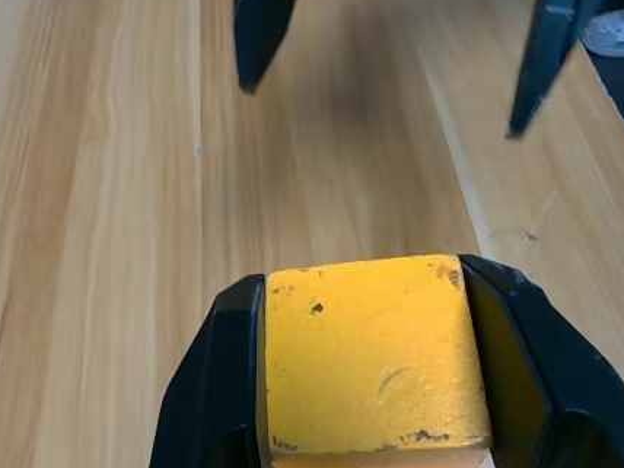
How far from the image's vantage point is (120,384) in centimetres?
27.0

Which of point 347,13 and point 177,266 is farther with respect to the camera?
point 347,13

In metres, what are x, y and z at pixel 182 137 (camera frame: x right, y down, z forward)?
(-0.079, -0.059, 0.352)

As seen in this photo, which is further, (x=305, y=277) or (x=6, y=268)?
(x=6, y=268)

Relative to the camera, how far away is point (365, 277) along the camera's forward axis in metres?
0.123

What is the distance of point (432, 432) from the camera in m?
0.104

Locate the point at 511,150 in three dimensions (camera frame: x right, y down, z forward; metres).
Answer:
(0.106, -0.044, 0.315)

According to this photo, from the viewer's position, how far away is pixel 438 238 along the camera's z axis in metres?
0.292

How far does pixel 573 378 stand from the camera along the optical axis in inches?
3.36

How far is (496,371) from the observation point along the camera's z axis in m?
0.102

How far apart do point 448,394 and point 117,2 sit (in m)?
0.425

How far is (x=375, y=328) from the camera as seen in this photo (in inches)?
4.58

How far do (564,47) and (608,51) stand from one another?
4.488 feet

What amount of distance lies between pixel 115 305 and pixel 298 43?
0.208 m

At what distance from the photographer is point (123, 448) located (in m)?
0.252

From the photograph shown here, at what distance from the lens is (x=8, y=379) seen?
0.278 meters

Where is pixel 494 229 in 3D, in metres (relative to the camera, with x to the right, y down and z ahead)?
(0.091, -0.002, 0.290)

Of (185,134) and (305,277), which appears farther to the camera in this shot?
(185,134)

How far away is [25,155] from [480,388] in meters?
0.343

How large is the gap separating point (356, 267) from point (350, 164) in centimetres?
20.5

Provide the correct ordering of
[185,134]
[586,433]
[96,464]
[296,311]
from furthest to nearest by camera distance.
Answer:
[185,134] → [96,464] → [296,311] → [586,433]

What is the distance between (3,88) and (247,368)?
0.390m

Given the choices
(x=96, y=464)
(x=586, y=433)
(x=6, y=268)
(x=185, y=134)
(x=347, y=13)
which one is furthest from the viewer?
(x=347, y=13)
